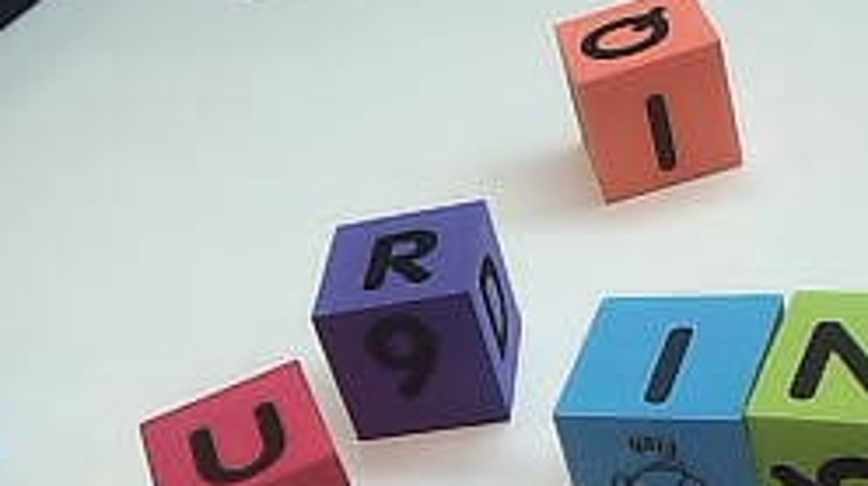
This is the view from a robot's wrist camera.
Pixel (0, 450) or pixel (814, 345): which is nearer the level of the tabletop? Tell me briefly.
Pixel (0, 450) is lower.
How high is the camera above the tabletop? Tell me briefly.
The camera is at 30.8 centimeters.
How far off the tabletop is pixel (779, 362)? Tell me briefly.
It's 5.1 centimeters up.
